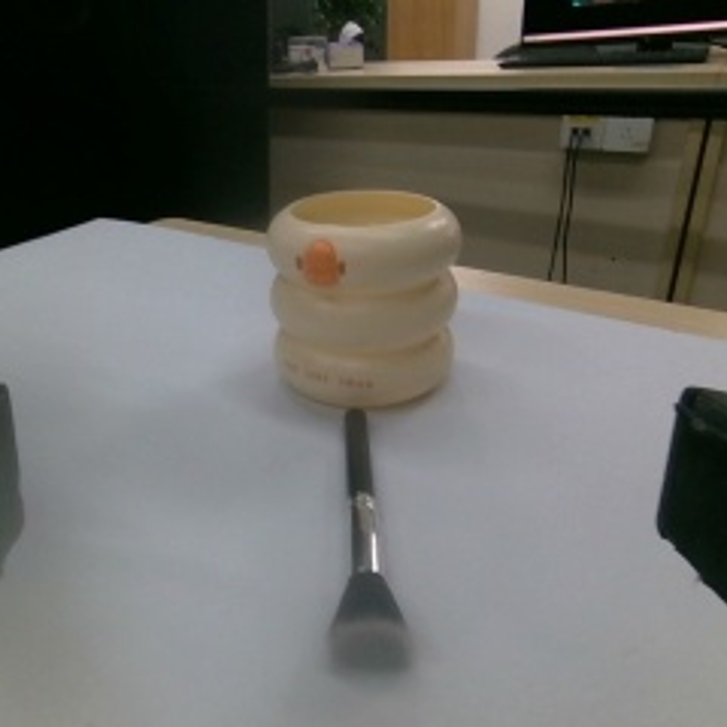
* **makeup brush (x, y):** 358,525
